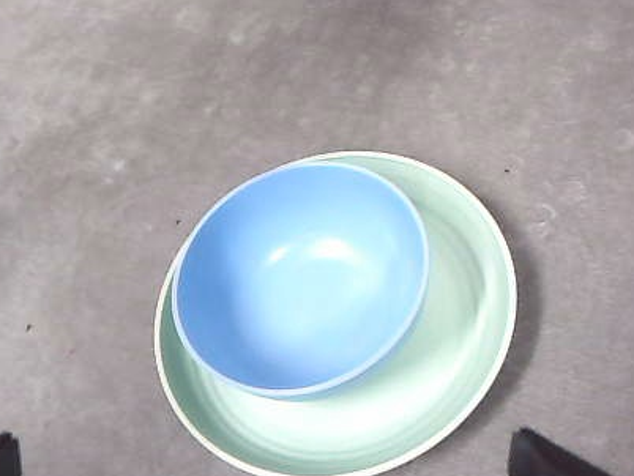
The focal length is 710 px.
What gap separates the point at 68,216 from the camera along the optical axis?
50.2 centimetres

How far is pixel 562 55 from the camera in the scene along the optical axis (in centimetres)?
46.3

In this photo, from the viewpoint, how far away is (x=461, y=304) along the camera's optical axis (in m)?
0.391

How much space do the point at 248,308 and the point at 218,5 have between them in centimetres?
28.6

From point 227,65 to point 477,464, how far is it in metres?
0.342

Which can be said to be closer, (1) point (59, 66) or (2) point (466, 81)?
(2) point (466, 81)

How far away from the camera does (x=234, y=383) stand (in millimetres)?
345

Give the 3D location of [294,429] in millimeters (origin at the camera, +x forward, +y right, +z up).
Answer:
(374, -12, -102)

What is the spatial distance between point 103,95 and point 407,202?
306 mm

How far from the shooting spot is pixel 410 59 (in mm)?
495

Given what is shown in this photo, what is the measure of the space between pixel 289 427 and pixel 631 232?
0.680 ft

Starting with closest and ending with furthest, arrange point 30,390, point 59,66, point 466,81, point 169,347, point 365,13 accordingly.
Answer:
point 169,347 → point 30,390 → point 466,81 → point 365,13 → point 59,66

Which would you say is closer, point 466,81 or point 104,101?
point 466,81

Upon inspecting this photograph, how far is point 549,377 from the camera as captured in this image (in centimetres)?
35.8

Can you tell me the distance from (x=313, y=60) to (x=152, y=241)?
17.5cm

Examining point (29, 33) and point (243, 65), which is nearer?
point (243, 65)

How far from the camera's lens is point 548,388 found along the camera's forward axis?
0.355 meters

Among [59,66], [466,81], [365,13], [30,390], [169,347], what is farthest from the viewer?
[59,66]

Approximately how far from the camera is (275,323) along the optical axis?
0.410 meters

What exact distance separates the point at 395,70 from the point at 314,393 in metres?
0.247

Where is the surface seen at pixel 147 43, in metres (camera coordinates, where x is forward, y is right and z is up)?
(0.581, -0.138, 0.158)

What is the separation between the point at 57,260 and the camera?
48.2 cm

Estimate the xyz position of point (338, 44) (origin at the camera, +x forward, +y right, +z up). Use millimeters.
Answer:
(521, 15, 138)
